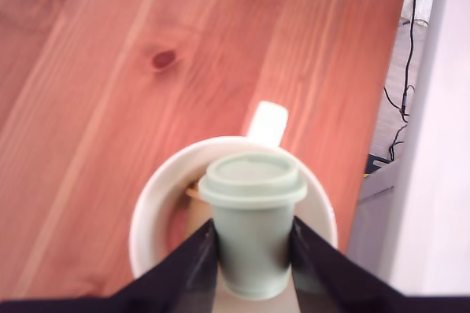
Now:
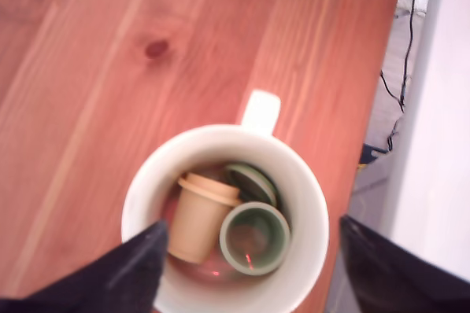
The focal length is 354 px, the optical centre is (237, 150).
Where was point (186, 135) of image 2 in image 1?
[195, 147]
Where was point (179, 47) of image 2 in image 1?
[185, 58]
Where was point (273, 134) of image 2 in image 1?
[280, 145]
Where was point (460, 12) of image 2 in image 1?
[464, 24]
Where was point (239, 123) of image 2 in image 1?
[246, 134]
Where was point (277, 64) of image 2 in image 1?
[282, 75]
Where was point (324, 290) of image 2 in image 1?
hidden
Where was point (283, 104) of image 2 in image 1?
[289, 115]
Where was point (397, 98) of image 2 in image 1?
[399, 108]
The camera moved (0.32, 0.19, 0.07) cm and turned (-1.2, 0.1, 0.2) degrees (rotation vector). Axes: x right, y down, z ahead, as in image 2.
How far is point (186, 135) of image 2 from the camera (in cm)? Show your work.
In image 1: (195, 147)
Lens distortion: small
Without the rotation = (195, 147) rotated by (1.2, -0.1, -0.2) degrees = (194, 140)
Parallax in x = 194 - 186 = 8 px, too small to triangulate
Estimated depth ≈ 14.5 cm
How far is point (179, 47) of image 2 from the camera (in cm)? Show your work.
In image 1: (185, 58)
Lens distortion: small
Without the rotation = (185, 58) rotated by (1.2, -0.1, -0.2) degrees = (184, 50)
Parallax in x = 184 - 179 = 5 px, too small to triangulate
Estimated depth ≈ 23.9 cm
